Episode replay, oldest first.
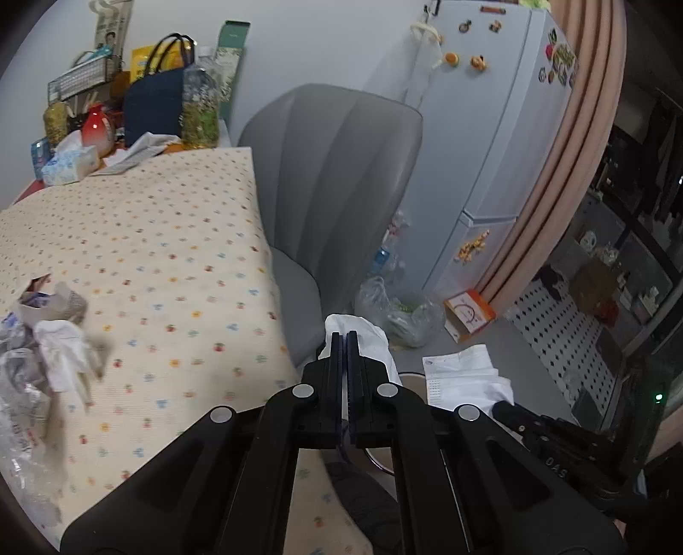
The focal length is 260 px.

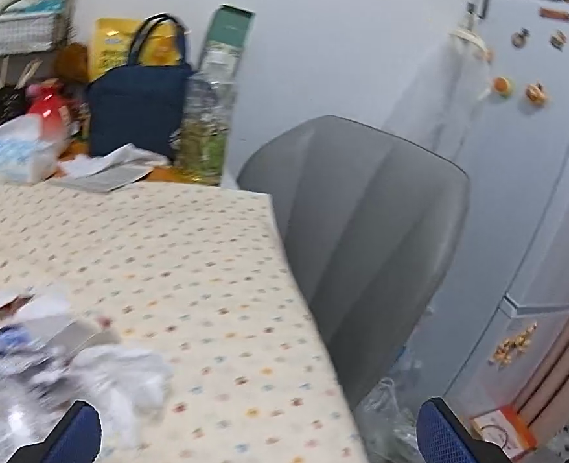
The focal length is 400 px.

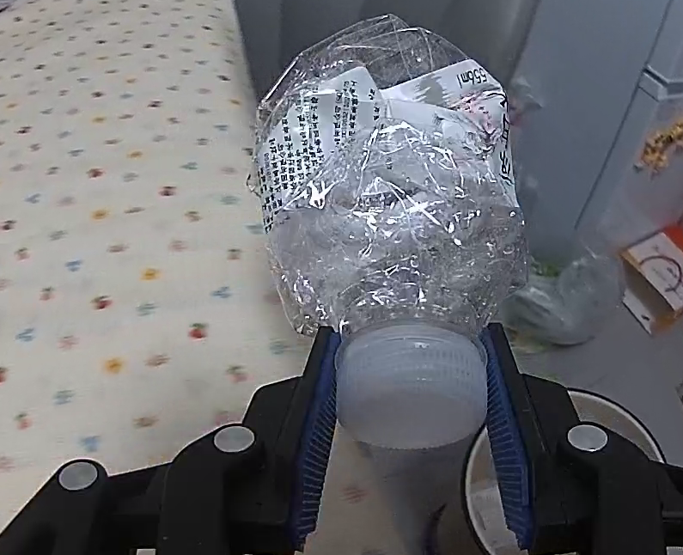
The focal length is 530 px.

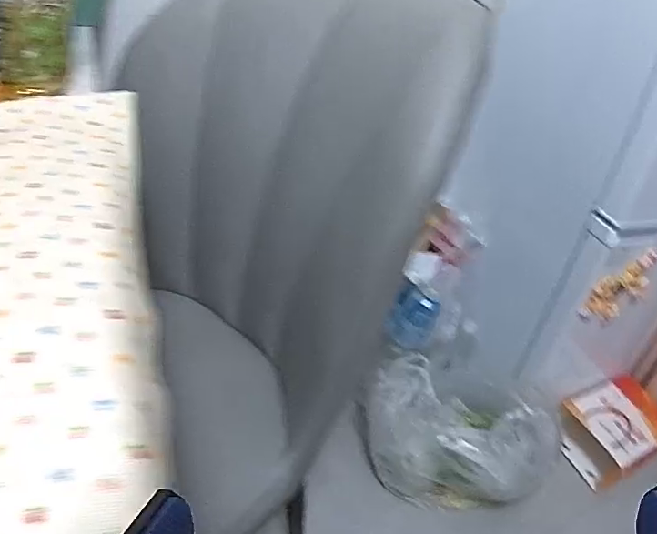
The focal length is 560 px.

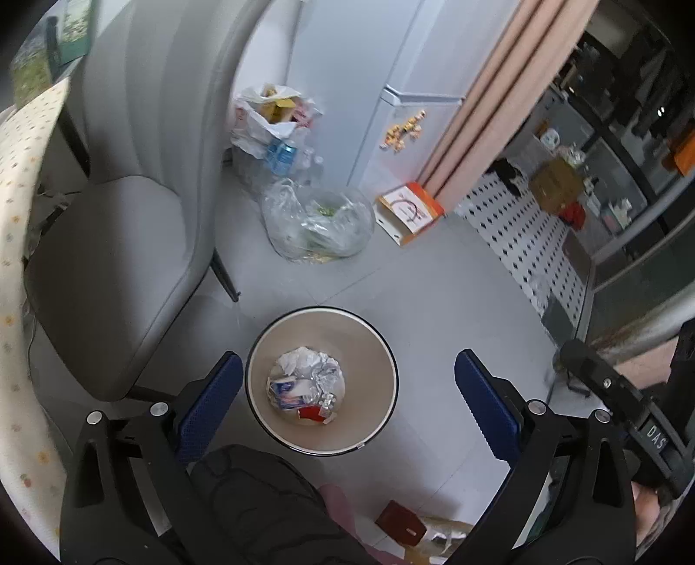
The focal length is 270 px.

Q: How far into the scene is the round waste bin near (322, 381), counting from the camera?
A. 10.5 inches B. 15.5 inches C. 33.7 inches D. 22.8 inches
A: D
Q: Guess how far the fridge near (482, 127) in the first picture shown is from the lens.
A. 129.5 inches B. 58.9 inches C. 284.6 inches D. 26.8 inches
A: D
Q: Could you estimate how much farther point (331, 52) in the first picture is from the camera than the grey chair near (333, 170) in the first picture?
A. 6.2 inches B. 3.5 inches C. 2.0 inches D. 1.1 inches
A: A
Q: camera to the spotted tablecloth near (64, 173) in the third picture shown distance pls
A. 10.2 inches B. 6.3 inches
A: A
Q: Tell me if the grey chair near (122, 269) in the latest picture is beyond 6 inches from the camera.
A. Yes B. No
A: A
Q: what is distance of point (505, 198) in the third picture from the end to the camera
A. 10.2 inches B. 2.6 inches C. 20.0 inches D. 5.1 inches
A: D
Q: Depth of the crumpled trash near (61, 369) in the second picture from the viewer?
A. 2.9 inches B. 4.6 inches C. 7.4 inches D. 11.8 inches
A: C
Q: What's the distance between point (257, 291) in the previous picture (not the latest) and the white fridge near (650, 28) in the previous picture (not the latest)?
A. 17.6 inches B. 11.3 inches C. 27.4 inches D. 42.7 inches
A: C
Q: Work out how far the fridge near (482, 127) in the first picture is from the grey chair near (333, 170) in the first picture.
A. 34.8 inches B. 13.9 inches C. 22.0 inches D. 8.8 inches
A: C
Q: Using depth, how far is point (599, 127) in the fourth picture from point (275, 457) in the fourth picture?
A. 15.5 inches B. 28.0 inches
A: B
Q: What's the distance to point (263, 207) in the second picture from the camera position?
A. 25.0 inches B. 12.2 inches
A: A
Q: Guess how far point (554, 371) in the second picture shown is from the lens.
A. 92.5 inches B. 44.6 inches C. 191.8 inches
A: B
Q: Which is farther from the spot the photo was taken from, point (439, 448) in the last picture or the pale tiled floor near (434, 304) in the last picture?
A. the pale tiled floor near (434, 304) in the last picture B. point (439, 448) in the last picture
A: A
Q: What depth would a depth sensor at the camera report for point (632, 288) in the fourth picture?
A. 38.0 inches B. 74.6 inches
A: A
